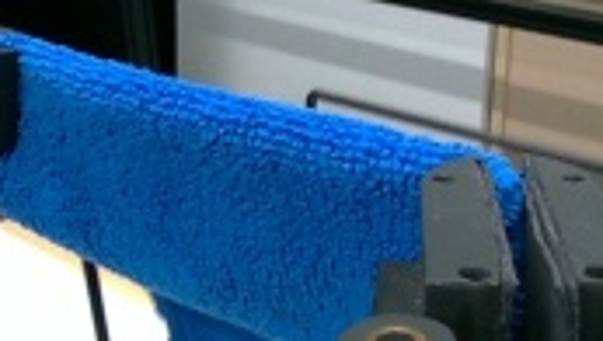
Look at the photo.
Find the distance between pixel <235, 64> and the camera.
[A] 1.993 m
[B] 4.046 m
[A]
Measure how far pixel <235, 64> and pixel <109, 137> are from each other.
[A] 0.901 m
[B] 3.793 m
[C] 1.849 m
[C]
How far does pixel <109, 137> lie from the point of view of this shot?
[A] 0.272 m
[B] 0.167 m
[B]
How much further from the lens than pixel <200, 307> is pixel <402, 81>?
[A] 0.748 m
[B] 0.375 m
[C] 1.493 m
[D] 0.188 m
[C]
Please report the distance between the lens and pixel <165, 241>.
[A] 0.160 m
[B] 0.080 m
[A]
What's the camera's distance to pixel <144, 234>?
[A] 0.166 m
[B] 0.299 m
[A]
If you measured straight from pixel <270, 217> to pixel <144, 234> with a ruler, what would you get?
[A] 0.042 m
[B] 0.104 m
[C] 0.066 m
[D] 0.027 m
[A]
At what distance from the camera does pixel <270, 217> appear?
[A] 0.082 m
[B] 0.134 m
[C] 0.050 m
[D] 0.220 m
[B]
